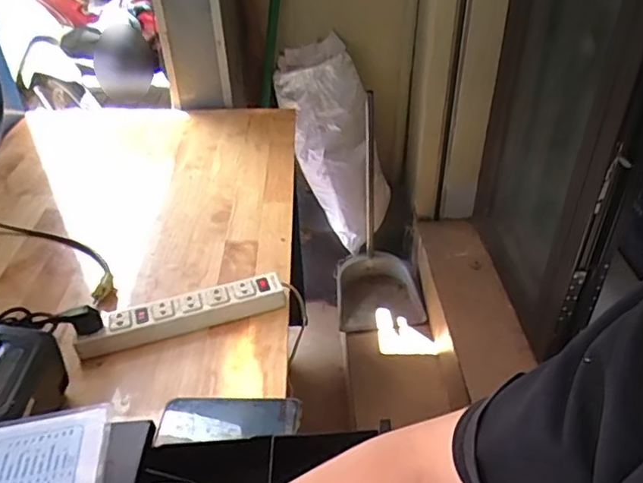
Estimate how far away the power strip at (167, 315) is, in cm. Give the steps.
Edge pixels: (73, 344), (288, 288)
Actual size ~ 32.8 cm
Apparent size = sqrt((288 - 73)**2 + (344 - 288)**2) = 222 px
Focal length ~ 560 px
Depth = focal length * actual size / apparent size = 560 * 32.8 / 222 = 82.7 cm
